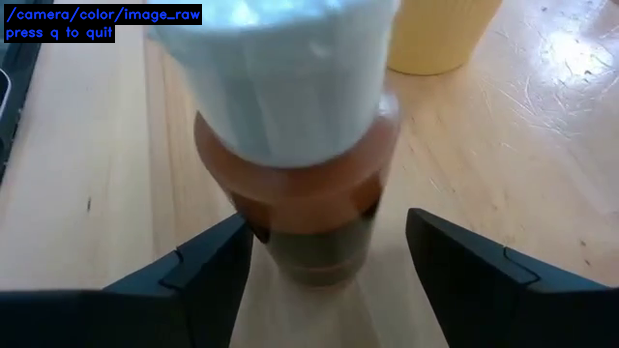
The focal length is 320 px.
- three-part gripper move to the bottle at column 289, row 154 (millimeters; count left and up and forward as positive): [13, 42, -52]
